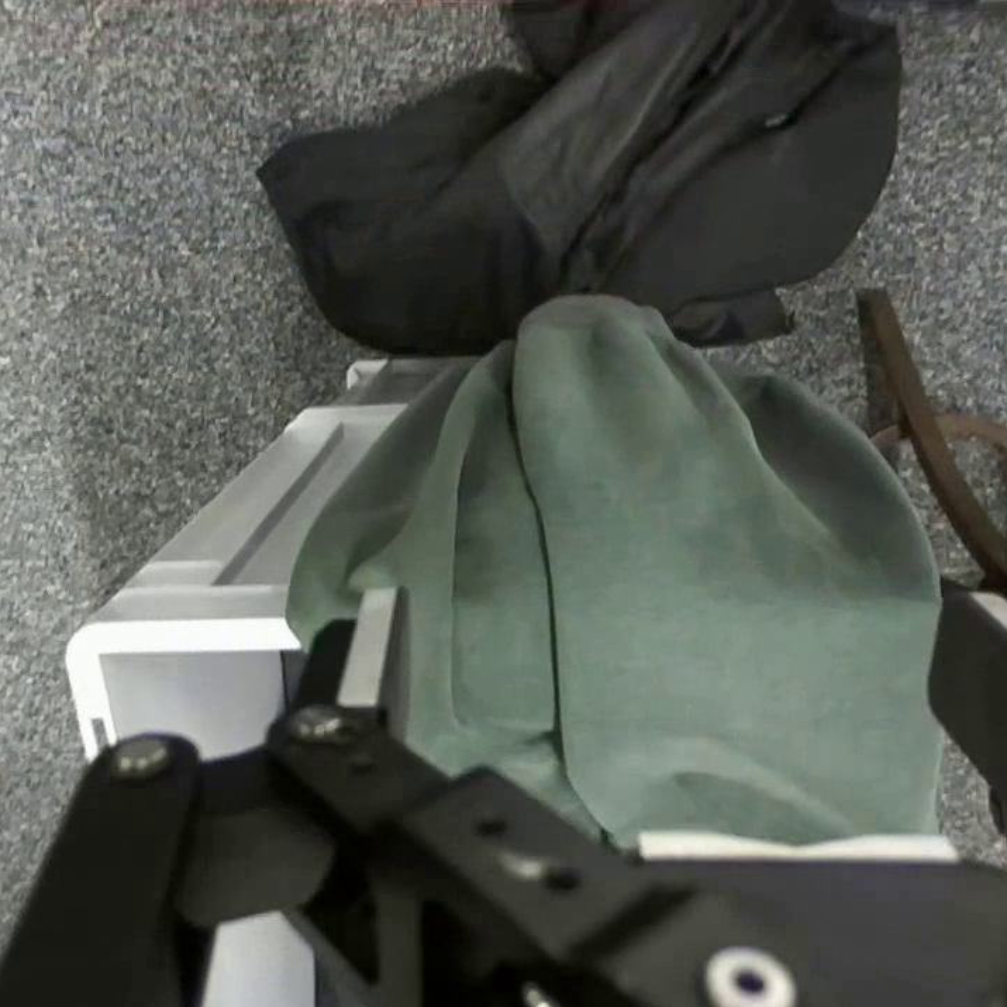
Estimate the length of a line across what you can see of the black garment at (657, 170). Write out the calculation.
True size ≈ 63.9 cm
Opposite edges: (263, 186), (892, 162)
Size in pixels = √((892 − 263)² + (186 − 162)²) = 629 px
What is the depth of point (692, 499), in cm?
44.3
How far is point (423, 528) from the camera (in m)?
0.438
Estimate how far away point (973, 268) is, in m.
1.073
